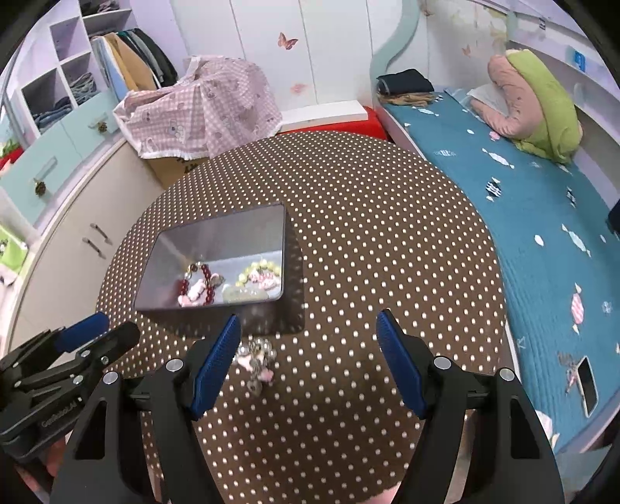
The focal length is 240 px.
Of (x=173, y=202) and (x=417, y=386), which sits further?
(x=173, y=202)

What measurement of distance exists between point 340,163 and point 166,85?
4.617ft

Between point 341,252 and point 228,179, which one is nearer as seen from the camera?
point 341,252

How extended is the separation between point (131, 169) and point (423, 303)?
118.2 centimetres

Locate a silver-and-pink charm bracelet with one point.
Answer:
(257,360)

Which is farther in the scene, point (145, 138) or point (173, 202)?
point (145, 138)

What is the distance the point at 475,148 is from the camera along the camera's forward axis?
2.562 ft

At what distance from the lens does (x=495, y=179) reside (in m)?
0.66

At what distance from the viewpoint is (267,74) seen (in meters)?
1.19

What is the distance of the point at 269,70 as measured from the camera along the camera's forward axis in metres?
1.18

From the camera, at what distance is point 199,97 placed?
69.2 centimetres

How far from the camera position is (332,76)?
1225 mm

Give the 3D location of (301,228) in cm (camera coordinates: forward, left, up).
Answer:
(27.7, 0.5, 3.5)

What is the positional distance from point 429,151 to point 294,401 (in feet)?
3.23

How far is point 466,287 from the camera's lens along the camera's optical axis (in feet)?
0.63

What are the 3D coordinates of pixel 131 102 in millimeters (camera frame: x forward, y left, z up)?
(692, 789, 705)

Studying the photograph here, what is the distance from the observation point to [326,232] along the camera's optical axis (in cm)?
26.6

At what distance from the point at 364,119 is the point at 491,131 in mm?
749
